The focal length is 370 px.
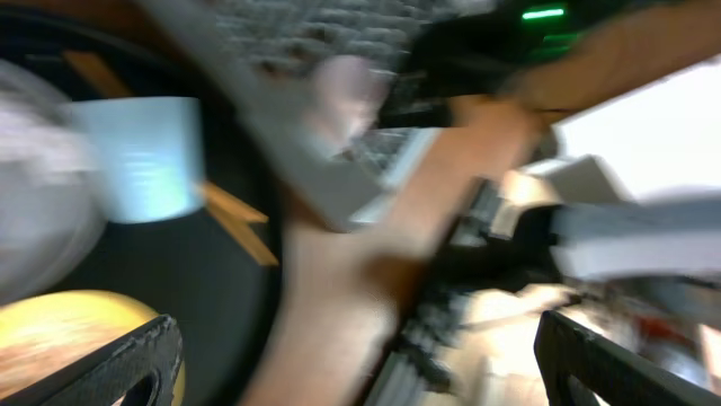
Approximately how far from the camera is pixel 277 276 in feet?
1.144

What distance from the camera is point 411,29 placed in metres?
0.579

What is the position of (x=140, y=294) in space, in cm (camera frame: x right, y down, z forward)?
(-17.2, 7.0, 28.2)

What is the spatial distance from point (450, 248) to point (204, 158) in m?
0.327

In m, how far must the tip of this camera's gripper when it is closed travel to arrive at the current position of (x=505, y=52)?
0.222

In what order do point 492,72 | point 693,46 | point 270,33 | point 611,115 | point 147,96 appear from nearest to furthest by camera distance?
point 492,72
point 147,96
point 270,33
point 693,46
point 611,115

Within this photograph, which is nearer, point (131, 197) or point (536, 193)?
point (131, 197)

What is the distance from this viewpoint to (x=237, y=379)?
11.96 inches

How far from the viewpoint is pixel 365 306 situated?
408 millimetres

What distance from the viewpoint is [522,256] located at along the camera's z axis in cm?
38.7

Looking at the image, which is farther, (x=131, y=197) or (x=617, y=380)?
(x=131, y=197)

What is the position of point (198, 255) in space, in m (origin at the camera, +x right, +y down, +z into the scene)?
(-0.141, 0.044, 0.315)

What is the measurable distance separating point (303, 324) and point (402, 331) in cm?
13.0

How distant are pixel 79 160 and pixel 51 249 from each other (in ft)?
0.224

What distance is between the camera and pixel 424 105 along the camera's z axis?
0.872 ft

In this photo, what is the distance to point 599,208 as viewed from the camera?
1.189ft

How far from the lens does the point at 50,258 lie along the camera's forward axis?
25.2 centimetres

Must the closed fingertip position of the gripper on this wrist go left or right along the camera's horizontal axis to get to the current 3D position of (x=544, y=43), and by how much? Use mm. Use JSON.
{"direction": "right", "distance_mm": 119}

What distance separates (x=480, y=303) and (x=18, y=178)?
1.673 feet

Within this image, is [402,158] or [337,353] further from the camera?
[402,158]

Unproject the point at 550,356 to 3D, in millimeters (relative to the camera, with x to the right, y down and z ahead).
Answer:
(46, 38, 89)

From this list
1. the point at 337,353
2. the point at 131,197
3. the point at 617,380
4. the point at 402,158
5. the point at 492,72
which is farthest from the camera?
the point at 402,158

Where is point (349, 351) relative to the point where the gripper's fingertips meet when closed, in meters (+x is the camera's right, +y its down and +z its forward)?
(-0.011, 0.119, 0.284)

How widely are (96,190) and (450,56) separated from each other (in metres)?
0.278

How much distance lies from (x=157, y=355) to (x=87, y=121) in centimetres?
27.1

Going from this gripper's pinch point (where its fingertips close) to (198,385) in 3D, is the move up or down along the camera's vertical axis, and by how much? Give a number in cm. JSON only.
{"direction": "down", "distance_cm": 11.0}

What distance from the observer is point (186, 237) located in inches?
12.36
